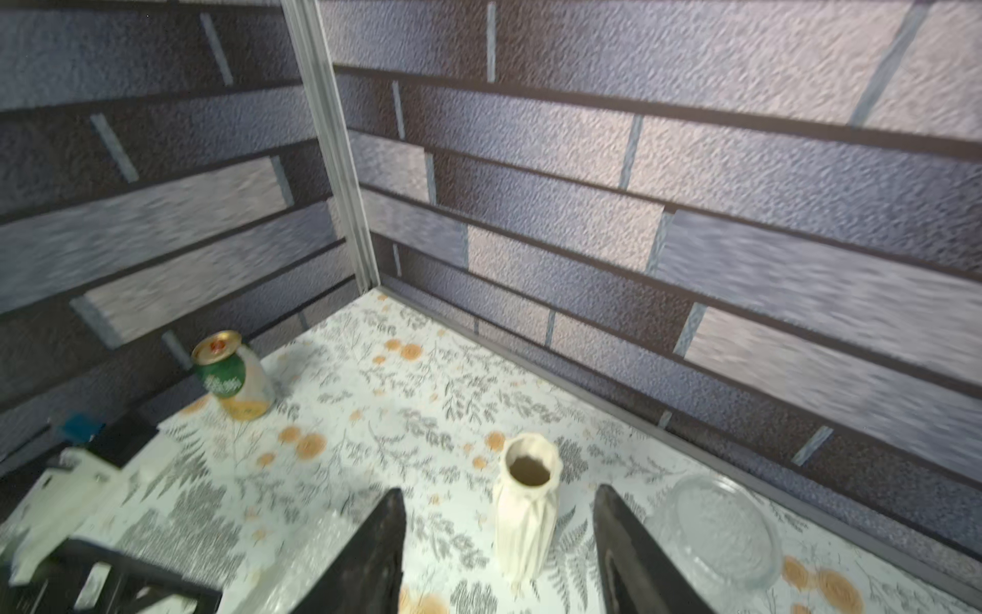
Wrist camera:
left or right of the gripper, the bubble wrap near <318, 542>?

left

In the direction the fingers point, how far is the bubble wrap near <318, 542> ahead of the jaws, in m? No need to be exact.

0.17m

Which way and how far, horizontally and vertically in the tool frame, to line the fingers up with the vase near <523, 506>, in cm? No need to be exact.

2cm to the right and 17cm down

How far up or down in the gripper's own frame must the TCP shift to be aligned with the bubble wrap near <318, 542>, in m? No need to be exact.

0.30m down

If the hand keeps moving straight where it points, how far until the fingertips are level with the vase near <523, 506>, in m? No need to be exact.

0.12m

